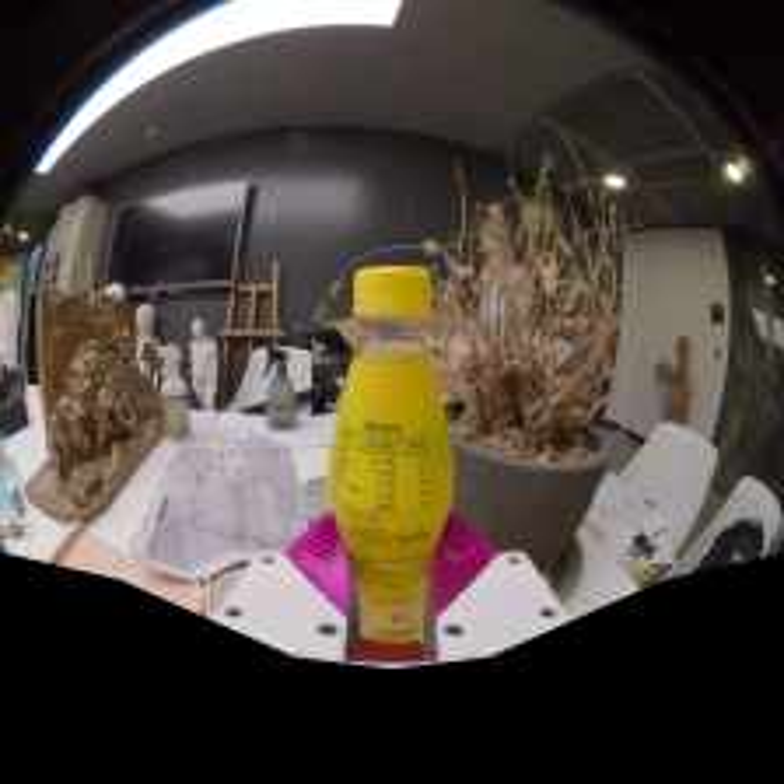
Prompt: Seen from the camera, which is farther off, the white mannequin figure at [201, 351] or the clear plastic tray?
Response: the white mannequin figure

